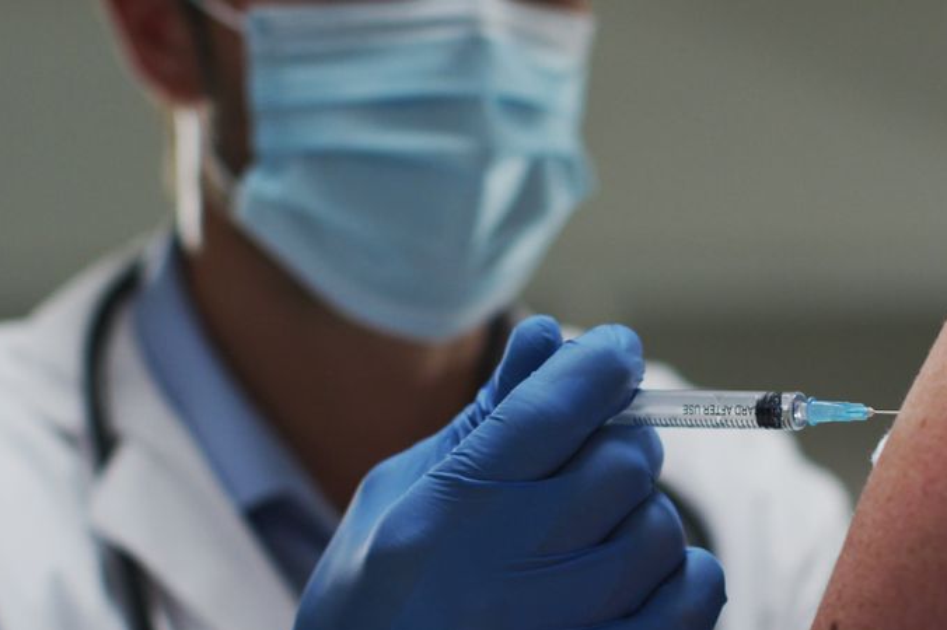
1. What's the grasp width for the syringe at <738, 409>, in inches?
~0.3 inches.
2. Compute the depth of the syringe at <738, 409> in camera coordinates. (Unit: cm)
~55.5 centimeters.
